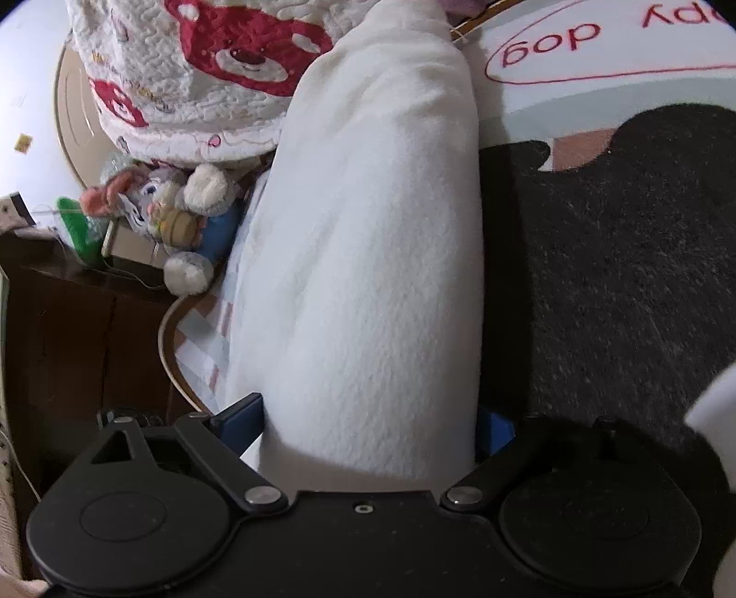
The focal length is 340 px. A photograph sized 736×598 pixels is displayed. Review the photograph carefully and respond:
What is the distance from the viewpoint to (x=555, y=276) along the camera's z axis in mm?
131

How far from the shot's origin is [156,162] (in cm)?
73.2

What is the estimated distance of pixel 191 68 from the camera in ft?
1.24

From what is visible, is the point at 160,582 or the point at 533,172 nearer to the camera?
the point at 160,582

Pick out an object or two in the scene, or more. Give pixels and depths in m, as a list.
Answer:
- dark wooden cabinet (69, 345): 0.605 m

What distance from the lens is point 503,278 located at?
0.15m

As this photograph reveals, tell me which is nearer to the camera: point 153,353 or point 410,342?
point 410,342

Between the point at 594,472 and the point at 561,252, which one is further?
the point at 561,252

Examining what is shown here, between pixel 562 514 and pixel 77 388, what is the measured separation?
957 mm

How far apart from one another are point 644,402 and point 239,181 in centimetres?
86.6

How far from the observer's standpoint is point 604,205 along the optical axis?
0.374 ft

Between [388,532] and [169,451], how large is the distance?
0.212 ft

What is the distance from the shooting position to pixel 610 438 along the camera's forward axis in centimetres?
7.3

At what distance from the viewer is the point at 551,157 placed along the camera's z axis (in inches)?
5.51

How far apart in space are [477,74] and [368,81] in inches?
3.99

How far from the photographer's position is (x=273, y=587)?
3.8 cm

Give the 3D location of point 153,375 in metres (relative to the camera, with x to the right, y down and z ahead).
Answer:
(-0.524, 0.127, 0.738)

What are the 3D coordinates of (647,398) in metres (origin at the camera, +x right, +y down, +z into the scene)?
(0.099, 0.026, 0.089)
